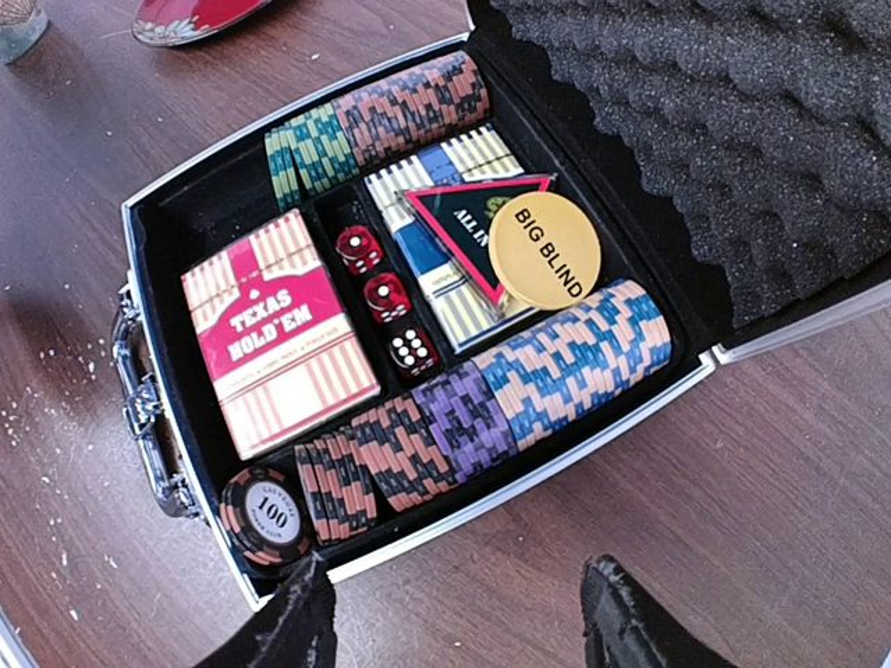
To pan the camera from the yellow BIG BLIND disc toward the chrome handle, which way should it not turn, left or right?

Right.

In the camera image, which way does the gripper travel when it goes straight from the chrome handle over to the yellow BIG BLIND disc: right or left?

Right.

Rejecting the object shown lower in the frame, which of the chrome handle or the yellow BIG BLIND disc would be chosen?

The yellow BIG BLIND disc.

